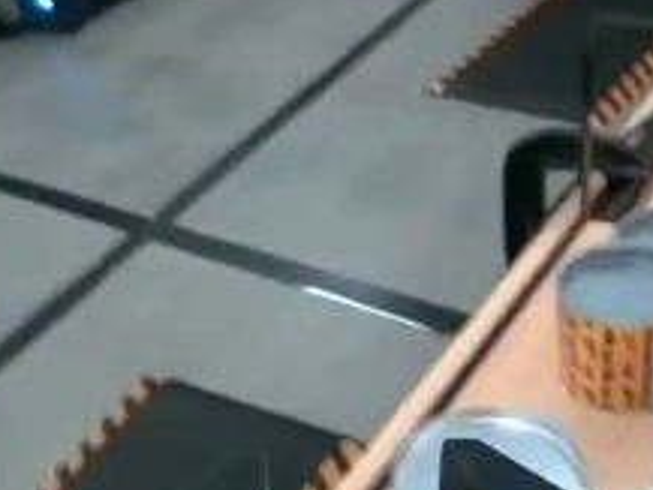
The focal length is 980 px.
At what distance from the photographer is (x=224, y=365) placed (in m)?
1.924

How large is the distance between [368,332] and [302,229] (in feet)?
1.370

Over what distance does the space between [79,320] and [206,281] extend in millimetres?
293

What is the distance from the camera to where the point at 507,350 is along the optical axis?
1.765ft

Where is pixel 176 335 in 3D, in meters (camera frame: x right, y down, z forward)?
(-0.320, 0.192, 2.028)

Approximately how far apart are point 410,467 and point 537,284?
29.5 centimetres

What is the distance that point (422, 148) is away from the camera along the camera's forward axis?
2481 millimetres

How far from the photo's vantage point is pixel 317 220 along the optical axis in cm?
228.8

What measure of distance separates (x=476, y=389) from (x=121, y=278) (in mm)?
1796

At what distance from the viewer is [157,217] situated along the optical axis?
2405 mm

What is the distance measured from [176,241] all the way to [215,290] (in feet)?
0.775

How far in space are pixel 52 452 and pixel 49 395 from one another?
0.165 metres

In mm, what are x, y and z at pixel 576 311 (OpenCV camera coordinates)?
(118, 32, 472)

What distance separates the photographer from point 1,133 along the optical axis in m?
2.927

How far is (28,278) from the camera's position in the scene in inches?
89.85

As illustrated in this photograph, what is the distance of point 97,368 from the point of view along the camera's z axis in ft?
6.472

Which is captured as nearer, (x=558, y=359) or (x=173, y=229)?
(x=558, y=359)

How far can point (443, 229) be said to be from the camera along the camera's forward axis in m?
2.191

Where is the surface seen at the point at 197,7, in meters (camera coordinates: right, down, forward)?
(-0.462, -0.826, 3.458)
